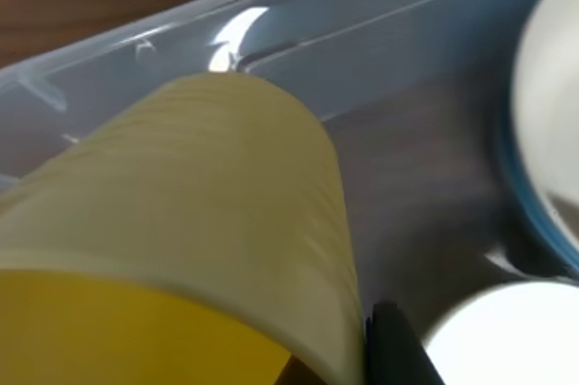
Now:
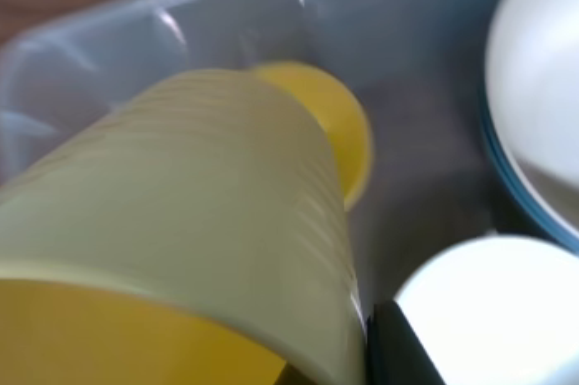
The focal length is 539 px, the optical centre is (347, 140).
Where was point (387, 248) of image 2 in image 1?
[397, 285]
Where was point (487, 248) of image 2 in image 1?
[516, 293]
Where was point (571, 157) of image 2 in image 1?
out of view
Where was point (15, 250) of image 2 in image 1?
on the gripper
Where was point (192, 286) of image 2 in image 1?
on the gripper
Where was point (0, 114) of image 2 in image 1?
out of view
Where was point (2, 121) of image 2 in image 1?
out of view
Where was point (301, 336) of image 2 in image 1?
on the gripper
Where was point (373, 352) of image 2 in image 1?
on the gripper
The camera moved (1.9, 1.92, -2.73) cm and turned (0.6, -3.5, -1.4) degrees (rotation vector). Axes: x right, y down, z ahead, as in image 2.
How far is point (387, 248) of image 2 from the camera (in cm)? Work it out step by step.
In image 1: (397, 285)
Lens distortion: small
Corrected for the turn = (397, 285) rotated by (-0.6, 3.5, 1.4) degrees = (427, 294)
Parallax in y = 294 - 248 = 46 px
Pixels from centre = 294 - 140 = 154 px
Depth = (focal length · move down - pixels from centre · move ahead) / parallax = (539 · 1.92 - 154 · (-2.73)) / 46 = (1034.88 - (-420.42)) / 46 = 1455.3 / 46 = 31.6 cm
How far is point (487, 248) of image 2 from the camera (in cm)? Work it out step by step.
In image 1: (516, 293)
Lens distortion: small
Corrected for the turn = (516, 293) rotated by (-0.6, 3.5, 1.4) degrees = (550, 307)
Parallax in x = 550 - 487 = 63 px
Pixels from centre = 550 - 347 = 203 px
Depth = (focal length · move right - pixels from centre · move ahead) / parallax = (539 · 1.9 - 203 · (-2.73)) / 63 = (1024.1 - (-554.19)) / 63 = 1578.29 / 63 = 25.1 cm
